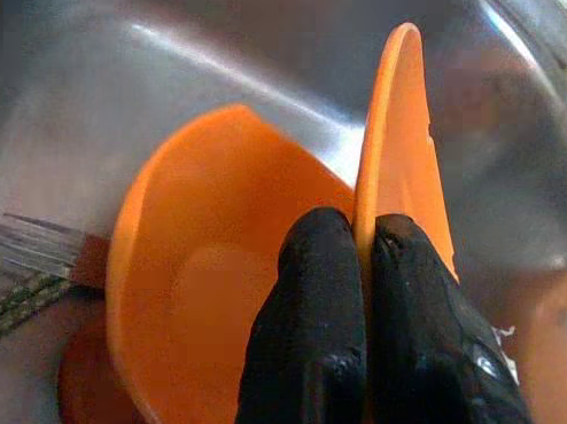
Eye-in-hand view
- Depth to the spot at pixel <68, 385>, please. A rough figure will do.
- ~18 cm.
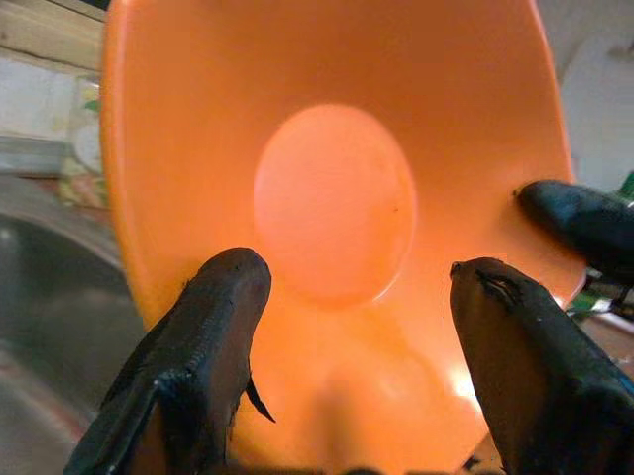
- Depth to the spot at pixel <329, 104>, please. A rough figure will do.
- ~17 cm.
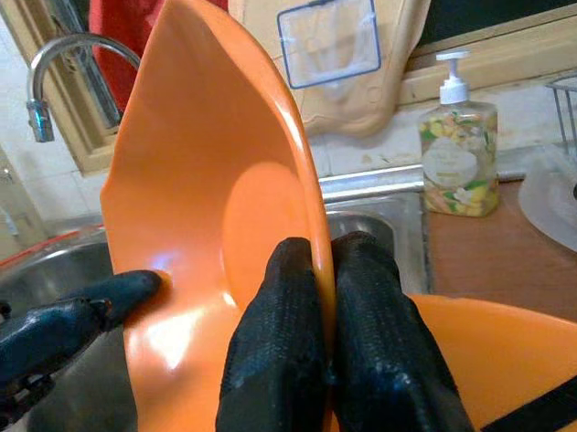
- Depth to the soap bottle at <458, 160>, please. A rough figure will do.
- ~40 cm.
